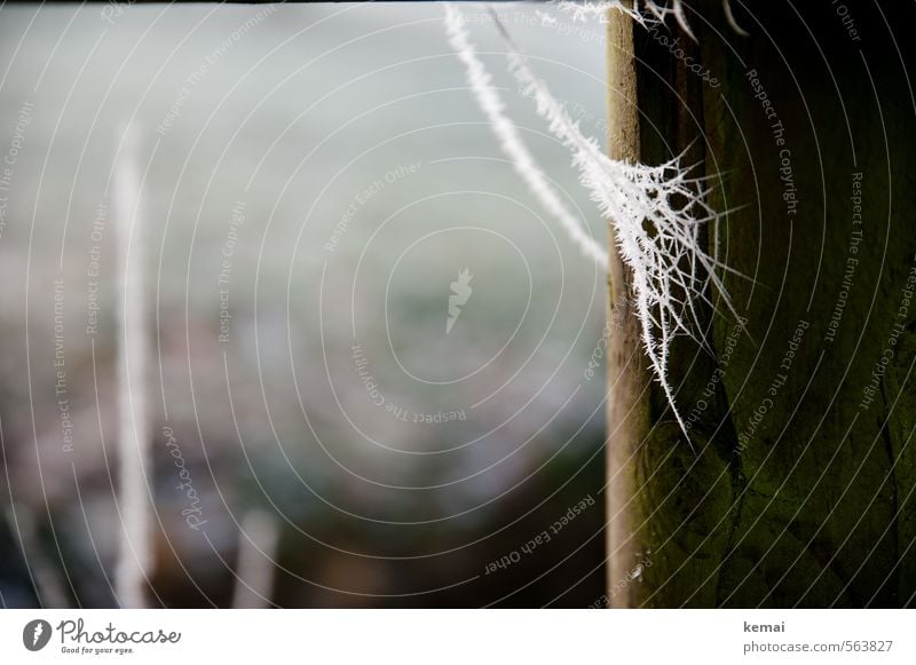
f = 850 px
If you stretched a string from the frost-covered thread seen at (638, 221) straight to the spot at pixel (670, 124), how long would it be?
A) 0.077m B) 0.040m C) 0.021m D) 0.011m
C) 0.021m
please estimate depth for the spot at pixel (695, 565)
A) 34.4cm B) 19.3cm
B) 19.3cm
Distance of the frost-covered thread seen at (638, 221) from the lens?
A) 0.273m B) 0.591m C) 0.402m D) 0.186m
D) 0.186m
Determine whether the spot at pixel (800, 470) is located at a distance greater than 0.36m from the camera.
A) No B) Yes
A) No
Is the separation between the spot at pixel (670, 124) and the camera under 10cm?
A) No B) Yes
A) No
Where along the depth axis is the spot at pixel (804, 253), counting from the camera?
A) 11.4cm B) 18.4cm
B) 18.4cm
